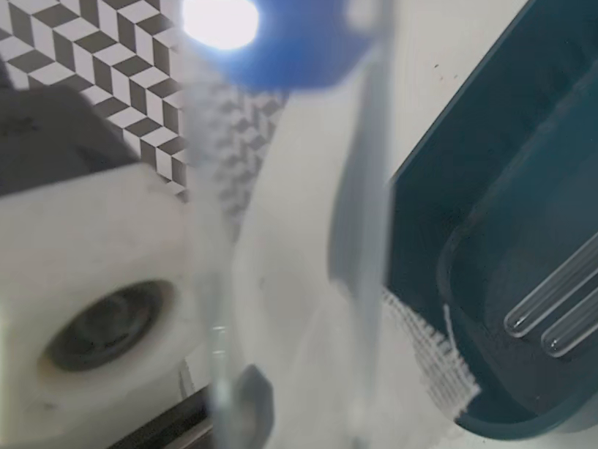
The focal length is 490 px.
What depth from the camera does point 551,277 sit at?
263mm

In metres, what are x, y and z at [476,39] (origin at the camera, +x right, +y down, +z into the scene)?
(0.144, -0.138, 0.383)

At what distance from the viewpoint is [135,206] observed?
0.072 metres

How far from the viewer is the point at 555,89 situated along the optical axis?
28.7 centimetres

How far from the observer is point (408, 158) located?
0.281 metres

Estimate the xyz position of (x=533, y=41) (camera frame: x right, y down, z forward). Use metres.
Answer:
(0.135, -0.097, 0.270)

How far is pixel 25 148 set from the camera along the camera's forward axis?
0.074 meters

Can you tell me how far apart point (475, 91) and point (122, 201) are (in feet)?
0.816

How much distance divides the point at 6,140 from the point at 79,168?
11 millimetres

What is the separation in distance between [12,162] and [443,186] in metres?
0.258

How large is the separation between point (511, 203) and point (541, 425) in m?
0.142

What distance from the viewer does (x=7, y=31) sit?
47.6cm

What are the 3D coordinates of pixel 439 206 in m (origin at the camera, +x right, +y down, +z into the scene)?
(0.088, -0.010, 0.299)

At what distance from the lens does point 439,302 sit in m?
0.301

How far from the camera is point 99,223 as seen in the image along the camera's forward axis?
68 millimetres

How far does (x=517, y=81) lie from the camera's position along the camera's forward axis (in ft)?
0.914
